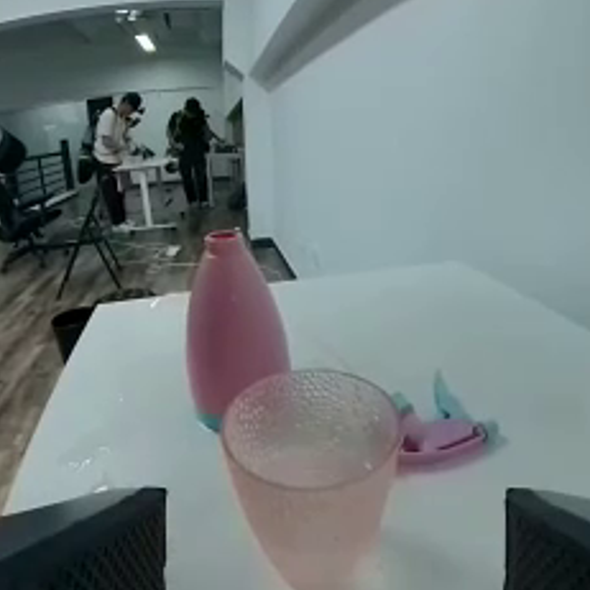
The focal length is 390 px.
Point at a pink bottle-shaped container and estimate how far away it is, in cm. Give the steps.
Location: (238, 335)
Endpoints: (187, 336), (280, 317)
Size in pixels = sqrt((280 - 187)**2 + (336 - 317)**2) = 95 px
True size ~ 6.8 cm
Depth = focal length * true size / size in pixels = 390 * 6.8 / 95 = 27.9 cm
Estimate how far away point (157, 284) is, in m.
2.68
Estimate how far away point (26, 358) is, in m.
1.75
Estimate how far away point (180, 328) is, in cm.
45.7
